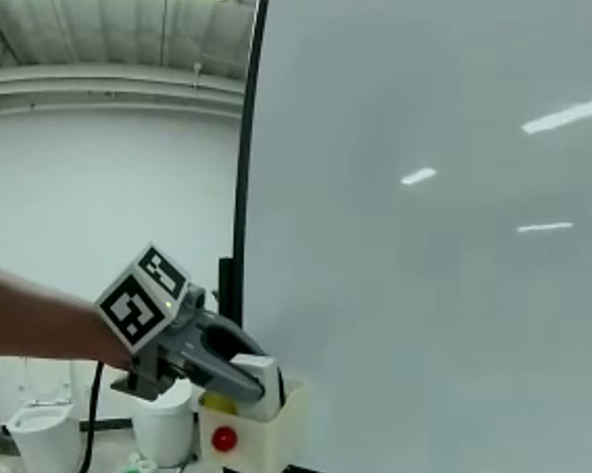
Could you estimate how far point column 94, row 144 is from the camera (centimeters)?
232.9 cm
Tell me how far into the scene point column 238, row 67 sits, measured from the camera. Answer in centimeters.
258.2 cm
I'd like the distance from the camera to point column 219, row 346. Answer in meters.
0.363 m
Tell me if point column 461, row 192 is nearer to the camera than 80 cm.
Yep
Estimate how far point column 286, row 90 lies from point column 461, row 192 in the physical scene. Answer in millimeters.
293 mm
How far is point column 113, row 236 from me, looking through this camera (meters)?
2.275 m
